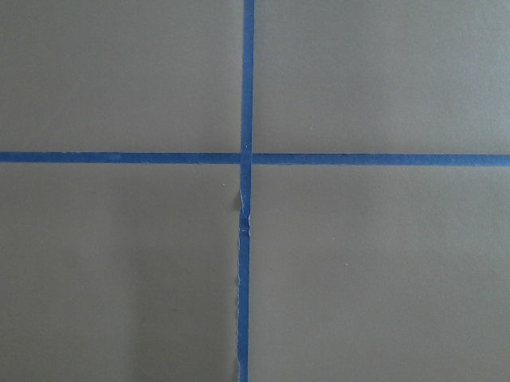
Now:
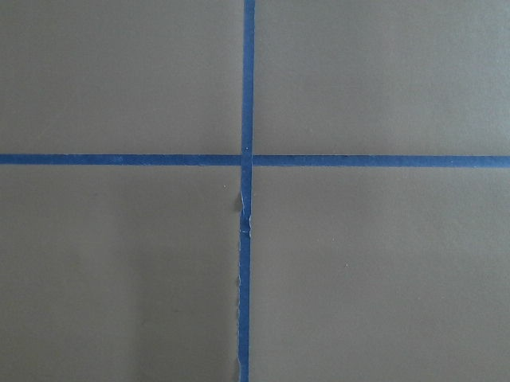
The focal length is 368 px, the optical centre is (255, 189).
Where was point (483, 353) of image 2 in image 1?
[483, 353]
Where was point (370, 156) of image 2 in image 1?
[371, 154]
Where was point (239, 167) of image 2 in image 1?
[238, 165]
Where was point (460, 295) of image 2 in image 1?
[460, 295]
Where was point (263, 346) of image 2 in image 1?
[262, 346]
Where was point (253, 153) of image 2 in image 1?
[253, 151]
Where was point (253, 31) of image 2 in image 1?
[252, 28]
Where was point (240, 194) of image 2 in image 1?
[239, 193]
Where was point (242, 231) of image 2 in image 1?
[241, 230]
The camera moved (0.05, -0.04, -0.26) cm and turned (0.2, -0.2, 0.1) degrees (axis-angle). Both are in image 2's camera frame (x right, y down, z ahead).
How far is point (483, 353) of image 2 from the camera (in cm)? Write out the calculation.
In image 1: (483, 353)
Lens distortion: small
Corrected for the turn = (483, 353) rotated by (-0.2, 0.2, -0.1) degrees = (485, 355)
Disparity in x = 485 - 483 = 2 px, too small to triangulate
Estimated depth ≈ 32.4 cm
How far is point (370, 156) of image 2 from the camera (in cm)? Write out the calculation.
In image 1: (371, 154)
Lens distortion: small
Corrected for the turn = (371, 154) rotated by (-0.2, 0.2, -0.1) degrees = (372, 155)
Disparity in x = 372 - 370 = 2 px, too small to triangulate
Estimated depth ≈ 33.3 cm
